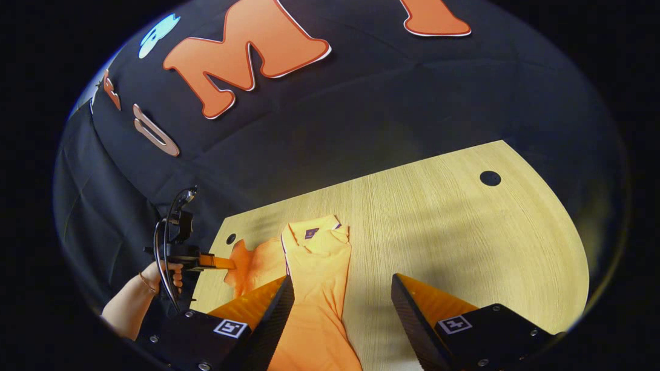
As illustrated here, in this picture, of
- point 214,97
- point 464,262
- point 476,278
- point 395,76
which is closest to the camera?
point 476,278

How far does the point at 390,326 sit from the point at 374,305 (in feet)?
0.17

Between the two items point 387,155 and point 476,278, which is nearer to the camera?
point 476,278

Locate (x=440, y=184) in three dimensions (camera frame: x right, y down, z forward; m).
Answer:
(0.260, -0.006, 0.406)

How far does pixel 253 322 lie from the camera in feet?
0.24

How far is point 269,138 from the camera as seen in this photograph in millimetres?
477

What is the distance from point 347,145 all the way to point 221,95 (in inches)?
13.93

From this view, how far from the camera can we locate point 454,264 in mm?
250

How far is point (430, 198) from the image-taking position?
39.2 cm

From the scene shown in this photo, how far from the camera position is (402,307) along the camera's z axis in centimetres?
9.8

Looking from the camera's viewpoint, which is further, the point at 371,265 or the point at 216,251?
the point at 216,251

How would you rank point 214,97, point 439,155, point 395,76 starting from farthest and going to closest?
point 439,155 → point 214,97 → point 395,76

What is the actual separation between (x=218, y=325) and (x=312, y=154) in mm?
485

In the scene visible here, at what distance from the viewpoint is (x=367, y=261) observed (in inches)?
13.57

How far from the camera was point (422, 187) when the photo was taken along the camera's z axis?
428mm

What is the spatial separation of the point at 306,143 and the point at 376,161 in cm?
19.6

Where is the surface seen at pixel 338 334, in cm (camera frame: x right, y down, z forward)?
(1.1, 28.1, 23.4)

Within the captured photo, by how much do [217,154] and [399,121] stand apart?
0.52 metres

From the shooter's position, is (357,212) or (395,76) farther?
(357,212)

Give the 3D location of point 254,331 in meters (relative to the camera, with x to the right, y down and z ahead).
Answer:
(-0.038, 0.080, 0.064)

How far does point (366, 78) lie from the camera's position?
1.104ft

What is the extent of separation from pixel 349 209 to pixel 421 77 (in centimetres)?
39.6

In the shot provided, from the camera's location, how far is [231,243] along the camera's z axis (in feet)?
2.04
